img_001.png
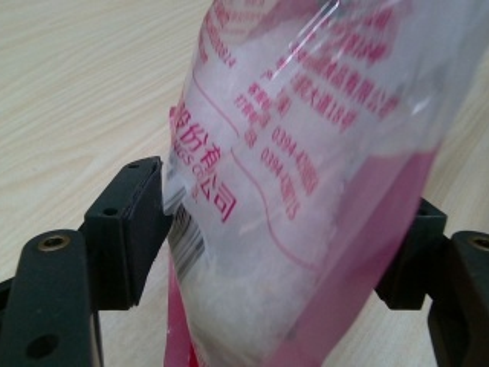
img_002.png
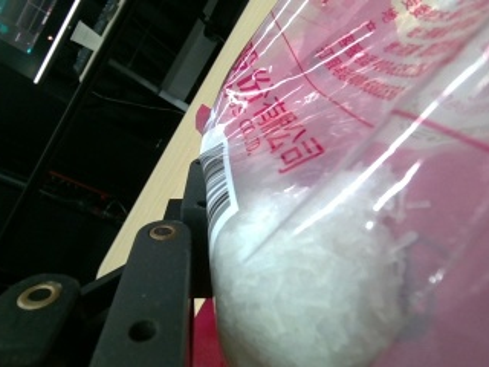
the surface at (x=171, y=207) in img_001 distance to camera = 4 in
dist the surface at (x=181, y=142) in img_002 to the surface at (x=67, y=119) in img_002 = 30 in
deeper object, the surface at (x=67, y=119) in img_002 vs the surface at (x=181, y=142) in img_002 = the surface at (x=67, y=119) in img_002
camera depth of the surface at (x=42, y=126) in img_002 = 65 in
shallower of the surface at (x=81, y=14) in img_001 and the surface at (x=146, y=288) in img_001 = the surface at (x=146, y=288) in img_001
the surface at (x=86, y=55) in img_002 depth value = 56 in
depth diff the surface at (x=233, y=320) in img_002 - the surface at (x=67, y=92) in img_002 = -59 in
